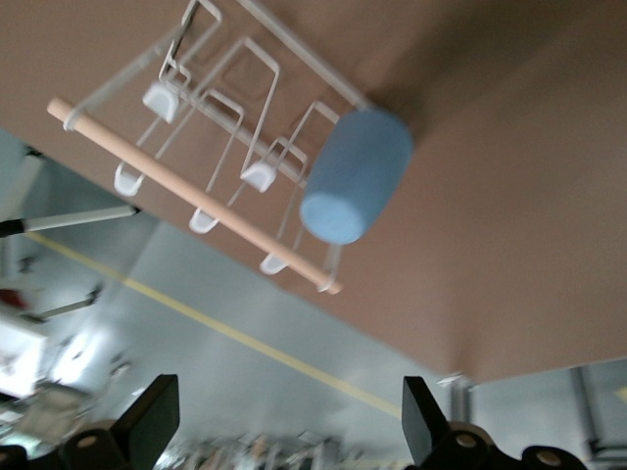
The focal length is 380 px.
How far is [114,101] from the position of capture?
449 millimetres

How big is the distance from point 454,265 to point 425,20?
33.6 cm

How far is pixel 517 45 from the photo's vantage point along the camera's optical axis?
0.315 metres

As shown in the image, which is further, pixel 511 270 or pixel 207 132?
pixel 511 270

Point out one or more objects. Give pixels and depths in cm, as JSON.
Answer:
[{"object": "light-blue cup", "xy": [354, 176], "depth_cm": 29.9}]

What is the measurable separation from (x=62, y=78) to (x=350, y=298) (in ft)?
1.687

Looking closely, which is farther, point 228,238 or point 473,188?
point 228,238

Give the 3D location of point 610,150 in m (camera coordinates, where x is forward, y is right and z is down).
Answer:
(0.364, 0.285, -0.086)

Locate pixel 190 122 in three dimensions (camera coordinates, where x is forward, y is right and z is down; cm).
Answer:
(45.4, -15.1, -14.0)

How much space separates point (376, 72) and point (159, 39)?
21.9 centimetres

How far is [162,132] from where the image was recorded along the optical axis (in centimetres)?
47.3

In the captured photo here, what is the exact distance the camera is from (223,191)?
0.529 metres

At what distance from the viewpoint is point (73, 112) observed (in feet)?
0.803

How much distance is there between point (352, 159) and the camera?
0.310m

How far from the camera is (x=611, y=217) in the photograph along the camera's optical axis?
1.395ft

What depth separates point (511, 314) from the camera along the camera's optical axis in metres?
0.605

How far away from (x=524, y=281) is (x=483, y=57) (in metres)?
0.340

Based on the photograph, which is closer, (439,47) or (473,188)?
(439,47)
